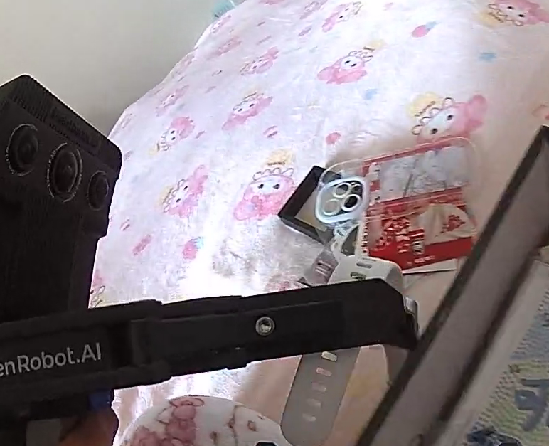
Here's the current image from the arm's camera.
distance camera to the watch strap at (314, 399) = 0.133 m
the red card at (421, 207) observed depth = 0.364 m
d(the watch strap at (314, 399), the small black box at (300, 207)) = 0.329 m
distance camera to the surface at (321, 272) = 0.392 m
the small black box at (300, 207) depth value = 0.453 m
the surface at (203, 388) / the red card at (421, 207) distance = 0.260 m
